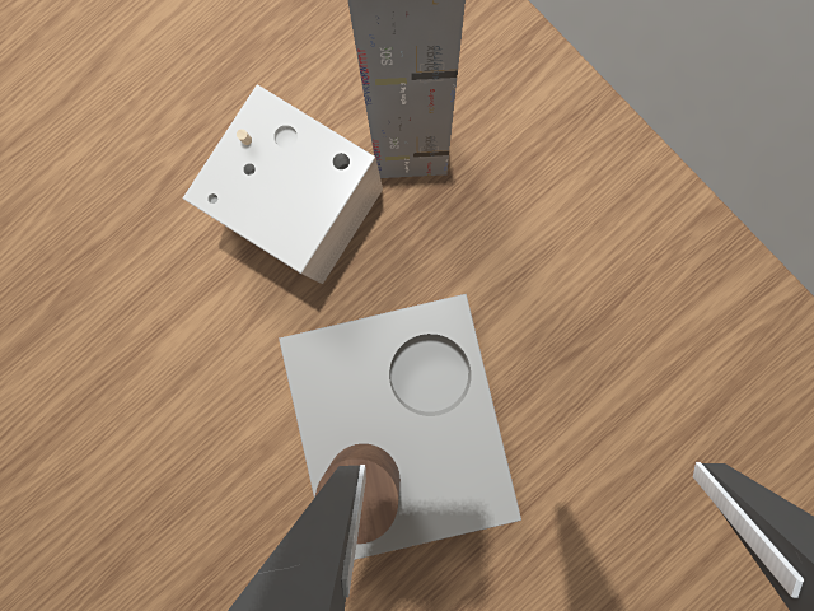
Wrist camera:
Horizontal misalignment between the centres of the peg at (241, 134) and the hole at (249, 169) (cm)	1.7
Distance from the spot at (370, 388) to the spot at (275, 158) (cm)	14.8
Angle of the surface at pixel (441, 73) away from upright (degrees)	12
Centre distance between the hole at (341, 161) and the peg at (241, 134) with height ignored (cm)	5.4
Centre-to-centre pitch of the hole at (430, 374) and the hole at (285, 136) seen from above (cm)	15.8
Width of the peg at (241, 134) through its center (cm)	0.6
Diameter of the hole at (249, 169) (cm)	0.7
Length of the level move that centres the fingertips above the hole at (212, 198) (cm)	17.9
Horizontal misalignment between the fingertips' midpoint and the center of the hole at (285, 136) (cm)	17.7
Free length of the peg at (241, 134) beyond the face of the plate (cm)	0.8
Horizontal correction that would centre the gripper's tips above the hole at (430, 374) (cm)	2.3
